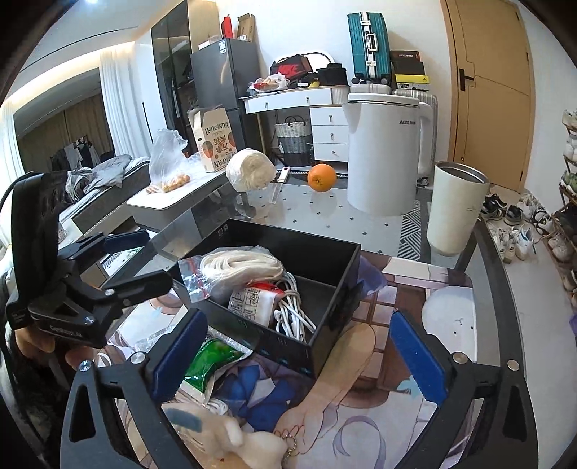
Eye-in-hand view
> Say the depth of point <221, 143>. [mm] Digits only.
1026
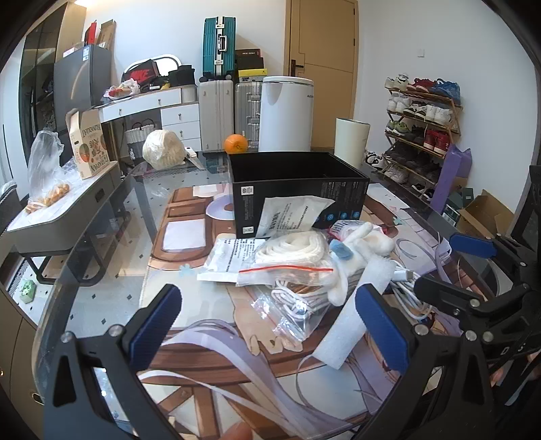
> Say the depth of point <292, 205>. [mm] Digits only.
203
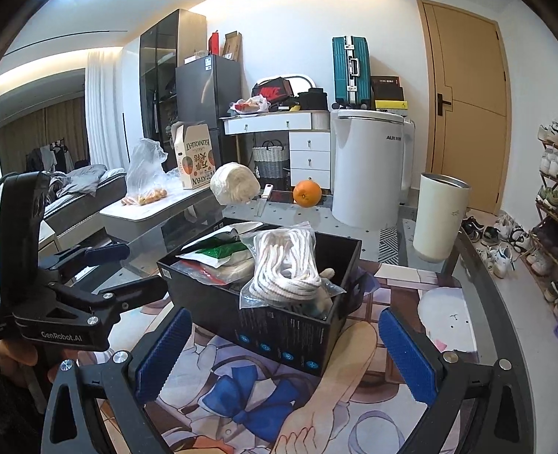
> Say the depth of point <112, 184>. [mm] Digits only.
1443
